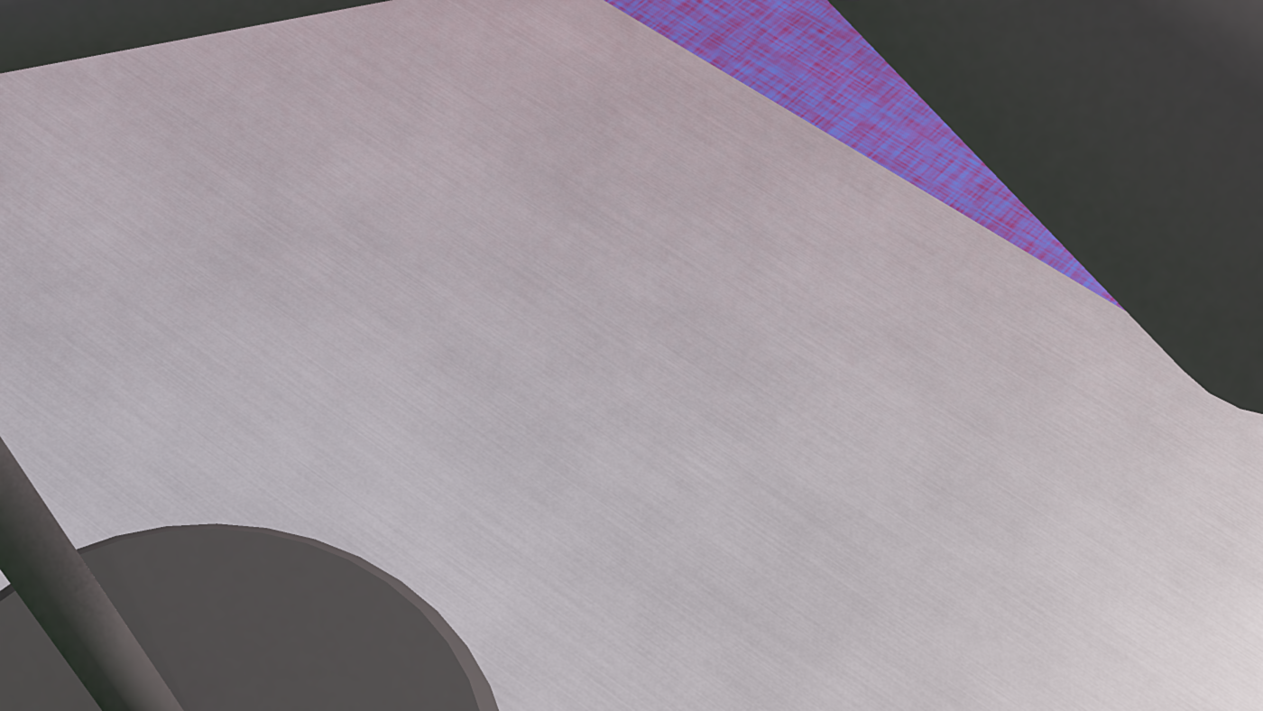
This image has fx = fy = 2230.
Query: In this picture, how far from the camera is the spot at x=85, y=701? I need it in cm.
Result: 42.7
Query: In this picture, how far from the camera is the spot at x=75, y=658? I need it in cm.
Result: 38.3
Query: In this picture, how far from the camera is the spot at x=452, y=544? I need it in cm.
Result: 48.5
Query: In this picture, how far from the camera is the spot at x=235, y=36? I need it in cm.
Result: 58.2
